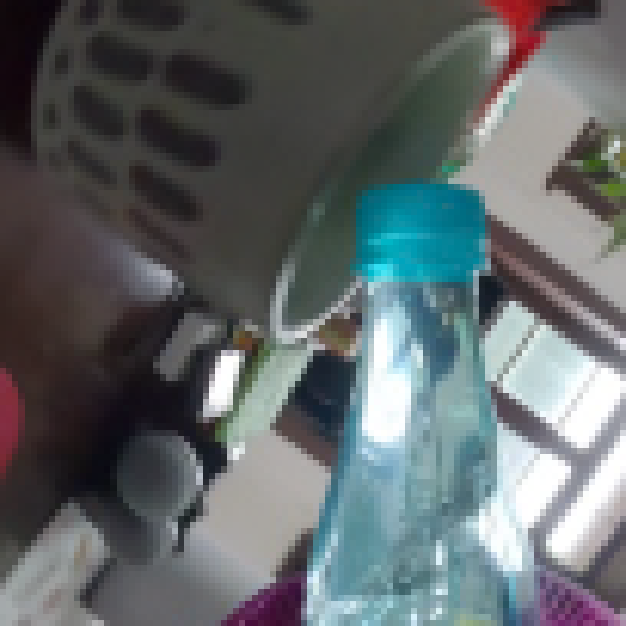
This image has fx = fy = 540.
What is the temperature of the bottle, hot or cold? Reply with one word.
Unknown
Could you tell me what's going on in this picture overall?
A clear bluish bottle with a teal cap stands in front of a large, pale, tilted container, and part of something purple shows behind the bottle at the bottom. The blurry background looks like the inside of a room, with bright window panes and some green leaves on the right.
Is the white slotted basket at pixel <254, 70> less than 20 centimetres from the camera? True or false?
true
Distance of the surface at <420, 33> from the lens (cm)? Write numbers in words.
eight centimetres
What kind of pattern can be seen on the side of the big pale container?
It has rows of rounded, elongated holes.
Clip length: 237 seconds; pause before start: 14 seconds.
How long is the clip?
The clip is 237 seconds long.
